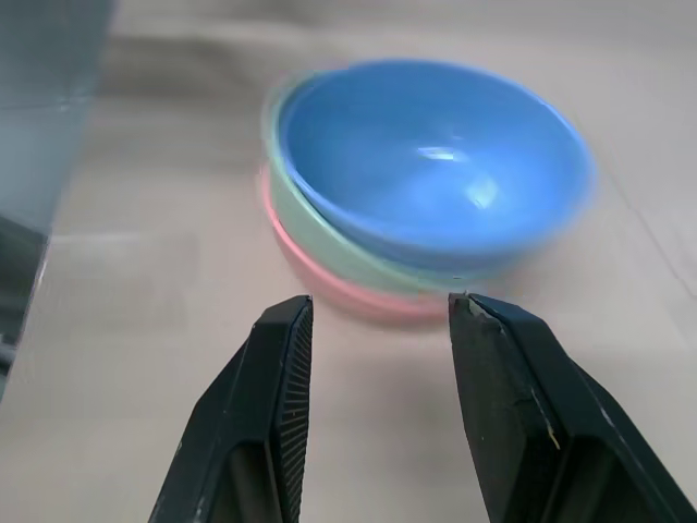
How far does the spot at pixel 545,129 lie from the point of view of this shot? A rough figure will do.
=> 0.23 m
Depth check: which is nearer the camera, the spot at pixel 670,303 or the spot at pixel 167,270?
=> The spot at pixel 167,270
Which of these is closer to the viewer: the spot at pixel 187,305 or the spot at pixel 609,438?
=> The spot at pixel 609,438
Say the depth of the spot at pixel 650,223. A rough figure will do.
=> 0.31 m
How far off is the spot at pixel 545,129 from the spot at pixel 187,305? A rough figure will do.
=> 0.21 m
